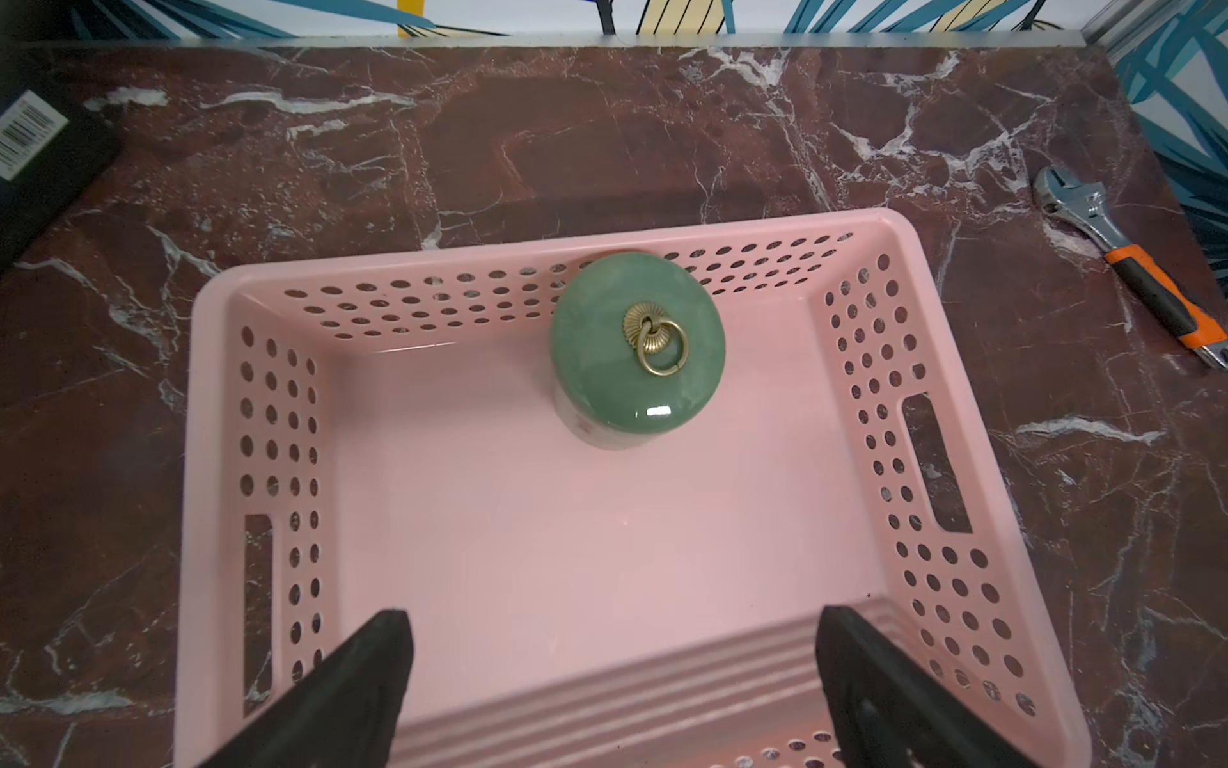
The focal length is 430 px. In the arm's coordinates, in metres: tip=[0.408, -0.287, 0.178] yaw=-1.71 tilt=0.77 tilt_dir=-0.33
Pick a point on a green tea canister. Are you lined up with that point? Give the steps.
Green tea canister: pixel (637, 347)
Going straight down, the gripper lands at: (564, 557)
Offset right in the picture ≈ 0.020 m
Offset up in the picture ≈ 0.085 m
Picture right, in the arm's axes = (cos(yaw), sin(yaw)) = (cos(-1.71), sin(-1.71)) = (-0.139, -0.990)
Picture up, in the arm's axes = (-sin(yaw), cos(yaw)) = (0.990, -0.139)
Move = offset right × picture right + offset up × picture up = 0.020 × (-0.139, -0.990) + 0.085 × (0.990, -0.139) = (0.081, -0.032) m
New position = tip + move = (0.408, -0.287) + (0.081, -0.032) = (0.489, -0.319) m
Distance to move = √(0.081² + (-0.032)²) = 0.087 m
Lined up (within 0.02 m)? 0.087 ≥ 0.02, so no
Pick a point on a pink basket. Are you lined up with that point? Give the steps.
Pink basket: pixel (212, 398)
Going straight down, the gripper lands at: (564, 557)
Offset right in the picture ≈ -0.142 m
Offset up in the picture ≈ 0.063 m
Picture right, in the arm's axes = (cos(yaw), sin(yaw)) = (cos(-1.71), sin(-1.71)) = (-0.139, -0.990)
Picture up, in the arm's axes = (-sin(yaw), cos(yaw)) = (0.990, -0.139)
Move = offset right × picture right + offset up × picture up = -0.142 × (-0.139, -0.990) + 0.063 × (0.990, -0.139) = (0.082, 0.132) m
New position = tip + move = (0.408, -0.287) + (0.082, 0.132) = (0.490, -0.155) m
Distance to move = √(0.082² + 0.132²) = 0.155 m
Lined up (within 0.02 m)? 0.155 ≥ 0.02, so no
